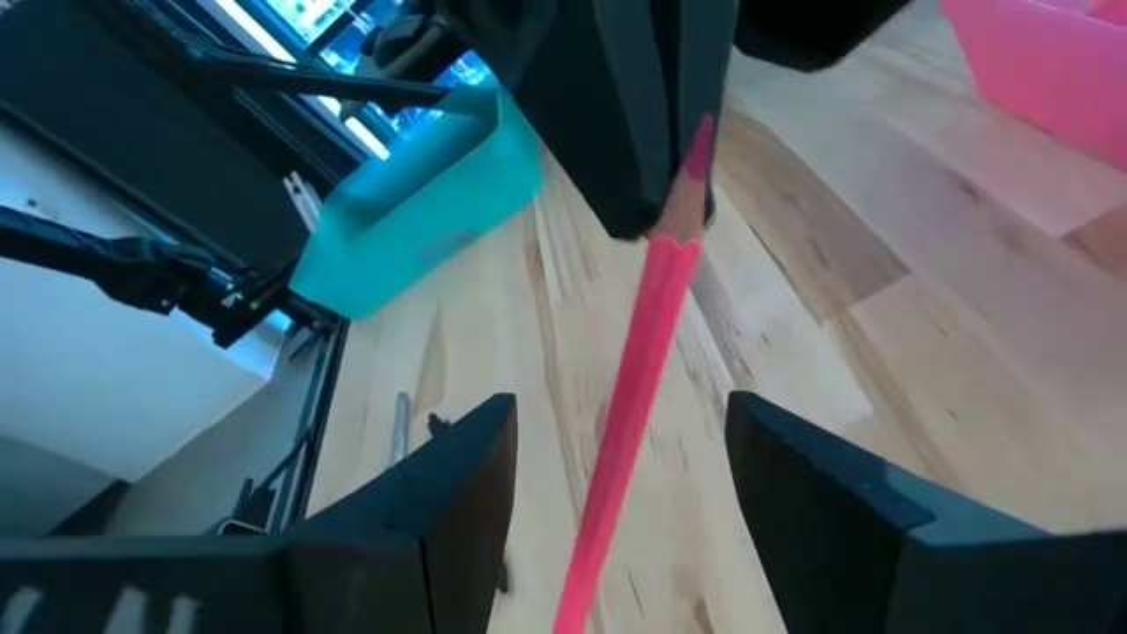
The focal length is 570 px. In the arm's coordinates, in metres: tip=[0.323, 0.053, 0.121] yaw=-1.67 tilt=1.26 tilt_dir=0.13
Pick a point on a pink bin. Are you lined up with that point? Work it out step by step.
Pink bin: at (1043, 46)
Where the gripper would land if lowered vertically: (844, 624)
Error right in the picture ~ 0.143 m
Error up in the picture ~ 0.150 m
Picture right, in the arm's axes = (cos(yaw), sin(yaw)) = (cos(-1.67), sin(-1.67)) = (-0.099, -0.995)
Picture up, in the arm's axes = (-sin(yaw), cos(yaw)) = (0.995, -0.099)
Move = error right * picture right + error up * picture up = 0.143 * (-0.099, -0.995) + 0.150 * (0.995, -0.099) = (0.135, -0.157) m
New position = tip + move = (0.323, 0.053) + (0.135, -0.157) = (0.458, -0.104) m
Distance to move = sqrt(0.135**2 + (-0.157)**2) = 0.207 m
Lined up (within 0.02 m)? 0.207 >= 0.02, so no
